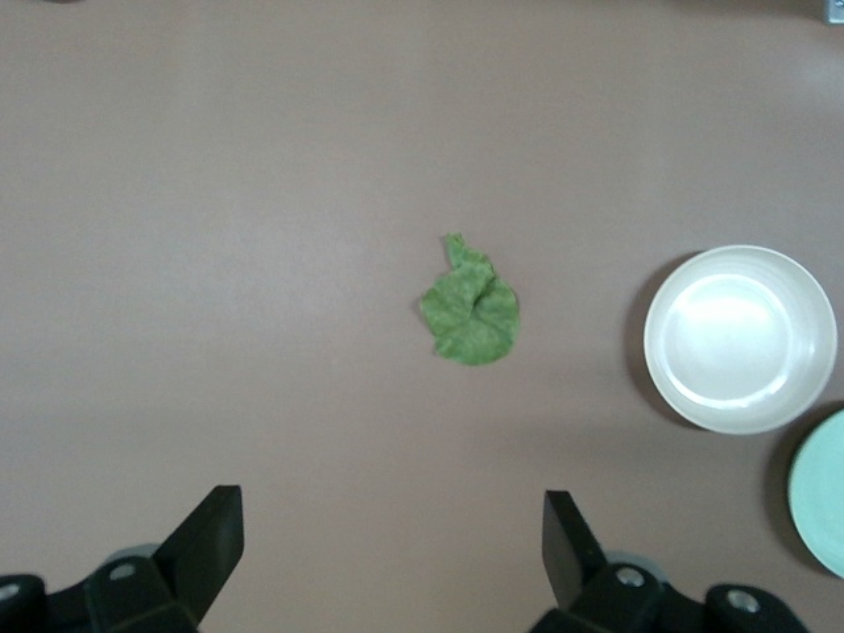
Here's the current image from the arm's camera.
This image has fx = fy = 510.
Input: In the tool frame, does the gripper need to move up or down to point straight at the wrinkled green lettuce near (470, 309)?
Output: Move the gripper up.
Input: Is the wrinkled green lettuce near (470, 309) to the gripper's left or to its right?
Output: Should be right.
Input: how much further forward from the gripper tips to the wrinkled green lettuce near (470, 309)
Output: I'd say 0.392 m.
